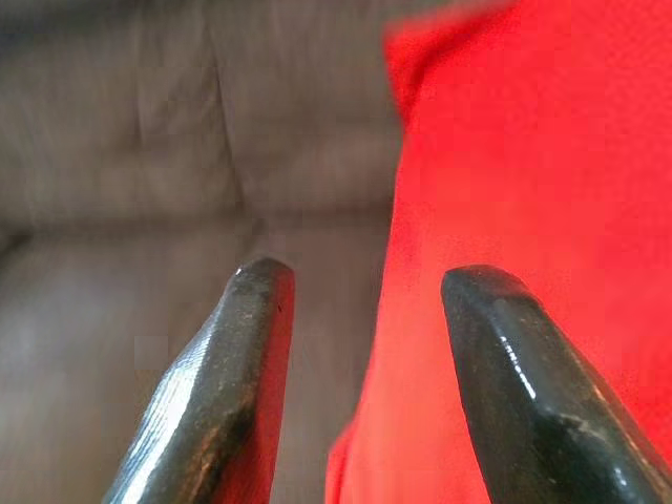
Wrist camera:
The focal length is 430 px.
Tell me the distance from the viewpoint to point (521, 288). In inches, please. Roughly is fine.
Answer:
3 in
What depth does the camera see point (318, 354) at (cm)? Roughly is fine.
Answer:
42 cm
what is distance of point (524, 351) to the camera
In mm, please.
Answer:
64 mm
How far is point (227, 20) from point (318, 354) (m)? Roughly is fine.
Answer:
0.43 m
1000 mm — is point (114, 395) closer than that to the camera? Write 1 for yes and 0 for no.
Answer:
1
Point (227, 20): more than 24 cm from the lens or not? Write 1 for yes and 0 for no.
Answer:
1
